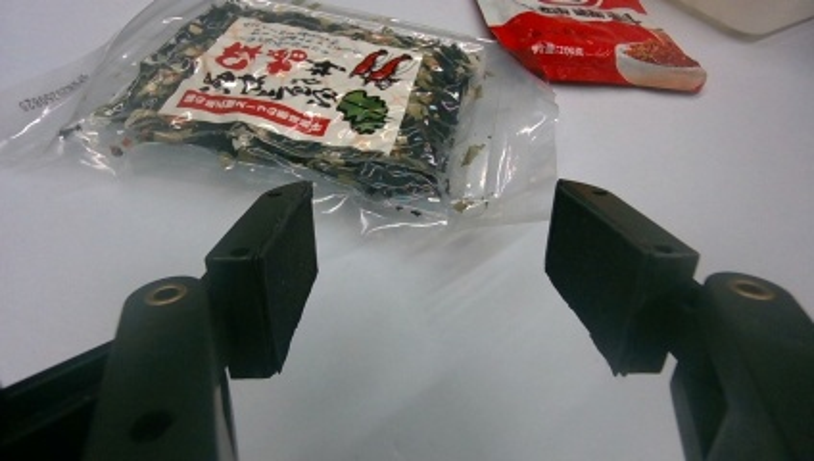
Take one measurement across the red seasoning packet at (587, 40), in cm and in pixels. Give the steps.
Actual span: about 13.0 cm
Edge pixels: (493, 33), (679, 47)
Apparent span = sqrt((679 - 493)^2 + (47 - 33)^2) = 187 px
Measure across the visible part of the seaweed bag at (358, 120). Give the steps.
Actual span: about 24.9 cm
Edge pixels: (106, 62), (553, 165)
Apparent span = sqrt((553 - 106)^2 + (165 - 62)^2) = 459 px
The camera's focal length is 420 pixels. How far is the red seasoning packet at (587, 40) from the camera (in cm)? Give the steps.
Distance = focal length * actual span / apparent span = 420 * 13.0 / 187 = 29.2 cm
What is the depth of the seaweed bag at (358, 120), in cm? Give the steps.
Distance = focal length * actual span / apparent span = 420 * 24.9 / 459 = 22.8 cm
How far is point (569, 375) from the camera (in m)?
0.16
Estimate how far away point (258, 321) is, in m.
0.07
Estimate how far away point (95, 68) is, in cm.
23.9
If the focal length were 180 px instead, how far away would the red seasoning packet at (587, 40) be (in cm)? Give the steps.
Distance = focal length * actual span / apparent span = 180 * 13.0 / 187 = 12.5 cm
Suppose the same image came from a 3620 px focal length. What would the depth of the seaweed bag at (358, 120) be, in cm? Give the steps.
Distance = focal length * actual span / apparent span = 3620 * 24.9 / 459 = 196.4 cm
